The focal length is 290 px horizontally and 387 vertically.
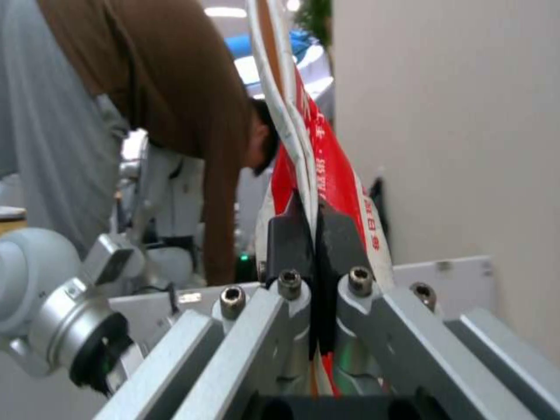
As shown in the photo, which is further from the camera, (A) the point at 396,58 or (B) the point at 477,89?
(A) the point at 396,58

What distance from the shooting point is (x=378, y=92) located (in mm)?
1376

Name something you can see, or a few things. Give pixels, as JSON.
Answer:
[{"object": "carton", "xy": [332, 170]}]

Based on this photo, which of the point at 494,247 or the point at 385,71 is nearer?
the point at 494,247

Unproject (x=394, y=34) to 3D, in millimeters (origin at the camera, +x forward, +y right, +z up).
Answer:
(1217, 492, 564)

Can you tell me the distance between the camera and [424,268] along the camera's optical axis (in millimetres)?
787

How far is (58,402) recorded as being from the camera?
598mm

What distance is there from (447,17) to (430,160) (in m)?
0.367

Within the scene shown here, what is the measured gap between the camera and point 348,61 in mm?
1640

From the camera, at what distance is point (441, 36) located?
38.33 inches

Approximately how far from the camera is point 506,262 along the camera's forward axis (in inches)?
31.79

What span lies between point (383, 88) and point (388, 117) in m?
0.111

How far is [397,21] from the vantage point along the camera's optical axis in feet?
3.906

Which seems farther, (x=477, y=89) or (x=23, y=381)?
(x=477, y=89)

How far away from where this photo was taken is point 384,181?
1399 mm

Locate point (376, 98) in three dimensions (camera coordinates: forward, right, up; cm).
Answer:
(139.8, 47.7, 41.1)

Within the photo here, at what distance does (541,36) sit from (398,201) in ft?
2.240

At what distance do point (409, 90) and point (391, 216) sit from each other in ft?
1.443
